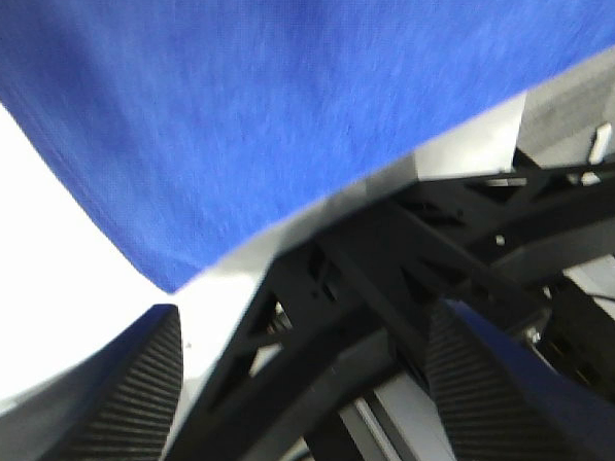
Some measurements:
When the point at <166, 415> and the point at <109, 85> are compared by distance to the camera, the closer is the point at <166, 415>.
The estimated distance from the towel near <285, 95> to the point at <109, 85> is 54 millimeters.
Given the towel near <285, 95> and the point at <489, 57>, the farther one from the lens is the point at <489, 57>.
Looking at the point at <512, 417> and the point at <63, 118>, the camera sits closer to the point at <512, 417>.
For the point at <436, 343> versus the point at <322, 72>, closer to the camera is the point at <436, 343>.
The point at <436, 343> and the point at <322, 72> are 92 millimeters apart.
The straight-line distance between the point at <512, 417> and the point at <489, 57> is 152 millimeters.
